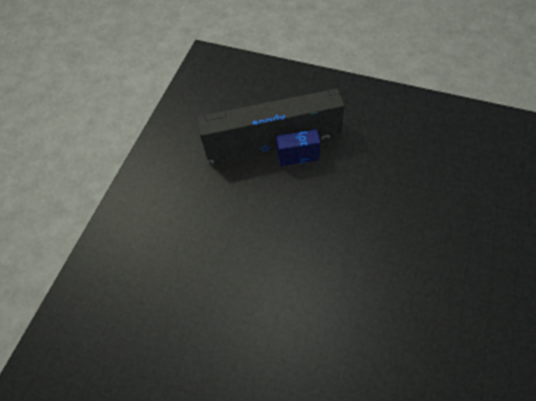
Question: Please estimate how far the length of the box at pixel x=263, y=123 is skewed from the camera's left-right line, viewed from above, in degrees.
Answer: 13°

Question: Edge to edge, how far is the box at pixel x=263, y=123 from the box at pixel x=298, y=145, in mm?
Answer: 8 mm

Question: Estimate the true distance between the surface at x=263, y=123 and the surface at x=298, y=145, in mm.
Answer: 52 mm

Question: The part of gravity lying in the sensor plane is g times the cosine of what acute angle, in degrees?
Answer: 61°

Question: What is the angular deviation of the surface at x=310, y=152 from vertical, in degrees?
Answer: 0°

